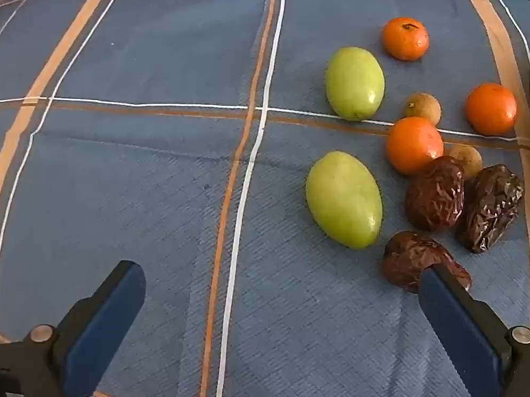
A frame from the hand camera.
After the wrist spins the camera half a turn around its viewing axis, where would the dark wrinkled fruit at (494, 192) be relative to the green fruit at (343, 195): right or left?
a) right
b) left
b
If x-coordinates increased from the right edge toward the left edge, would the dark wrinkled fruit at (494, 192) have a lower x-coordinate than the green fruit at (343, 195)?
a) yes
b) no
a
